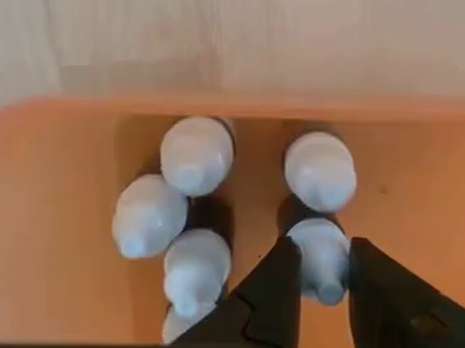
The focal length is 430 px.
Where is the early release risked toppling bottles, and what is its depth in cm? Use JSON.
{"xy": [175, 206], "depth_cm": 10.6}
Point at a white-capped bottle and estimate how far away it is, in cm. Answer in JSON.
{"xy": [321, 255], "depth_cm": 10.4}
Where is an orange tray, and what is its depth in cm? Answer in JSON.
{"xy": [30, 226], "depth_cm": 14.2}
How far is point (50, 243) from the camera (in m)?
0.144
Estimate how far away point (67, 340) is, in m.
0.159
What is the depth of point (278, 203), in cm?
14.2
